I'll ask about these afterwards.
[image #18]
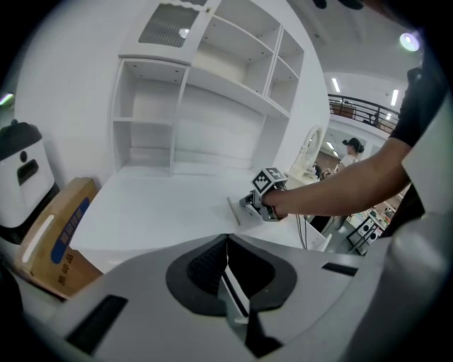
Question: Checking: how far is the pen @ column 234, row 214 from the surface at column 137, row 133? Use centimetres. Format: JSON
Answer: {"answer_cm": 70.9}

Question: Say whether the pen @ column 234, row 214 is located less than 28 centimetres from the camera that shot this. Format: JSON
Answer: {"answer": false}

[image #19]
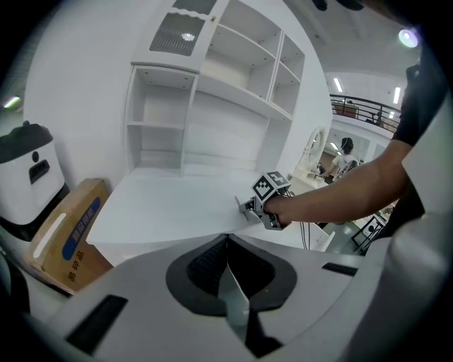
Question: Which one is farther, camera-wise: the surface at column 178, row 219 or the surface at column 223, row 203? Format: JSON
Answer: {"answer": "surface at column 223, row 203"}

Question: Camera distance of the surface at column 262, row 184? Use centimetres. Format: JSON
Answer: {"answer_cm": 28.8}

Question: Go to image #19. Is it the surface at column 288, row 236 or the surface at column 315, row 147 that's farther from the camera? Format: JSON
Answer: {"answer": "surface at column 315, row 147"}

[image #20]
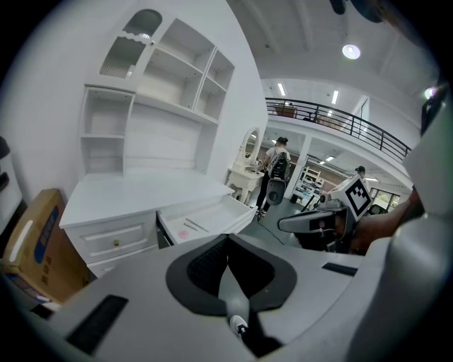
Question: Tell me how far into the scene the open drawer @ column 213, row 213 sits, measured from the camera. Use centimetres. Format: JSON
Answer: {"answer_cm": 72.7}

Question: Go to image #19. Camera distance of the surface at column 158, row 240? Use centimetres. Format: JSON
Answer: {"answer_cm": 22.1}

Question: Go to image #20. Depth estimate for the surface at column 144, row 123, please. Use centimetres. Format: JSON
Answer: {"answer_cm": 65.6}

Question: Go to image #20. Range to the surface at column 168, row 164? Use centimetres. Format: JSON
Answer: {"answer_cm": 94.3}

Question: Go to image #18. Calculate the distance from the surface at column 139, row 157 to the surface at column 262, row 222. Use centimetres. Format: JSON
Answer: {"answer_cm": 77.3}

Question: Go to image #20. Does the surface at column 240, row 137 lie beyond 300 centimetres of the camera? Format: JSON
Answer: {"answer": false}

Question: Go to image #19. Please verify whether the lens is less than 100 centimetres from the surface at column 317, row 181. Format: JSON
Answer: {"answer": false}

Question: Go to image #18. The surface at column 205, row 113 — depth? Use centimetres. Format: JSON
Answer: {"answer_cm": 63.0}

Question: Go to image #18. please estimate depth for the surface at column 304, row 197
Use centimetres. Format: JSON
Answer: {"answer_cm": 22.7}

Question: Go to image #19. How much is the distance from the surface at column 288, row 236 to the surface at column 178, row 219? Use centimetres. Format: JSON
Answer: {"answer_cm": 57.3}

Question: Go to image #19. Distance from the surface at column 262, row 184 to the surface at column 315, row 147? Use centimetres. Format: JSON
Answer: {"answer_cm": 207.1}

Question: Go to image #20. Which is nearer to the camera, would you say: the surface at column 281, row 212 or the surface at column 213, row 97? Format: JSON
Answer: {"answer": "surface at column 213, row 97"}

